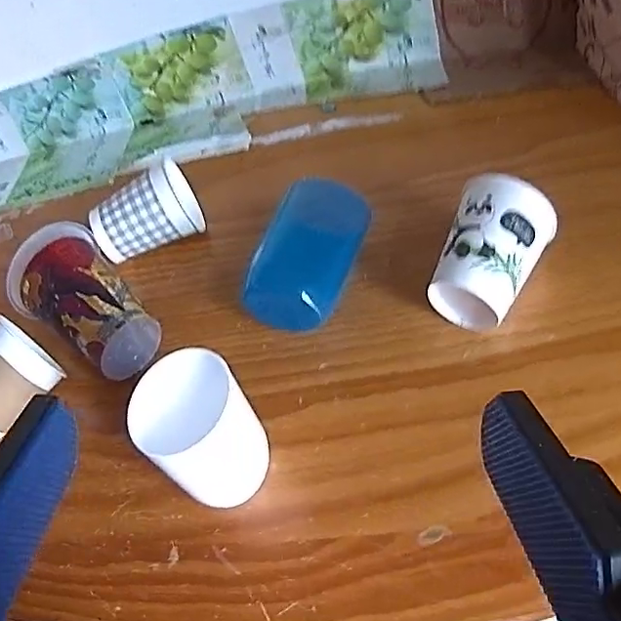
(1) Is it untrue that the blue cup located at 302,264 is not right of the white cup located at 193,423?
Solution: yes
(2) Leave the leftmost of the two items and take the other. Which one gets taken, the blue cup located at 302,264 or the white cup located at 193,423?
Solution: the blue cup
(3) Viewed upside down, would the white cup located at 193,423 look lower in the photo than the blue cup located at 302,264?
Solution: no
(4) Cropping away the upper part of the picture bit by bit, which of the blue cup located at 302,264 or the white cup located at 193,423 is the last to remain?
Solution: the white cup
